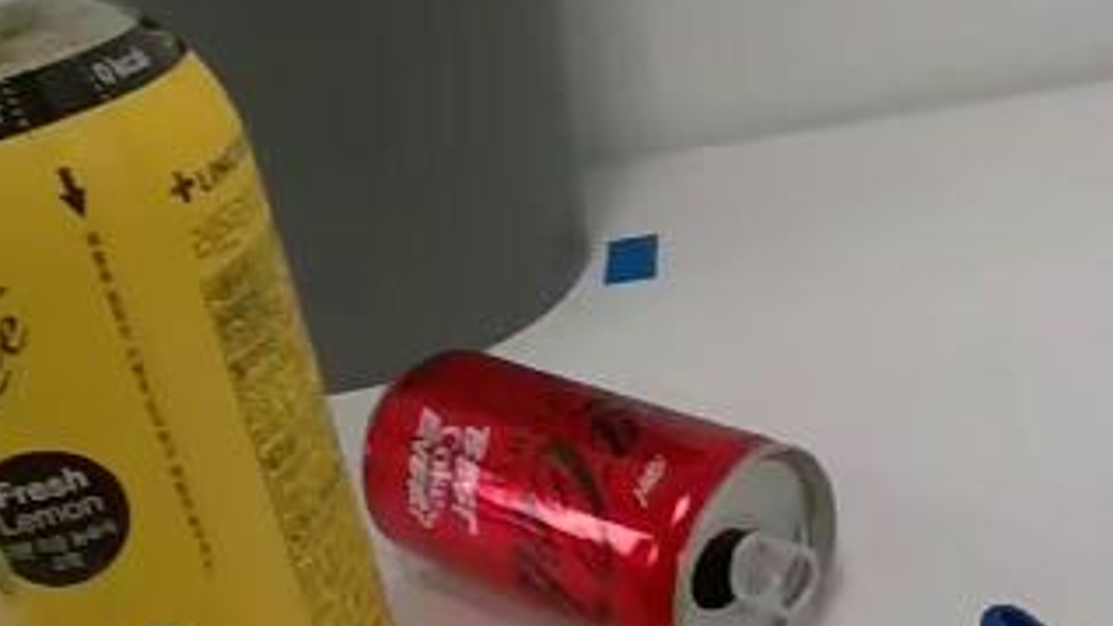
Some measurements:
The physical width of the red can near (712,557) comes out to 4.8cm.
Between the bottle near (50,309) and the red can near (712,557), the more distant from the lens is the red can.
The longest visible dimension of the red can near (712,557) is 11.3cm.
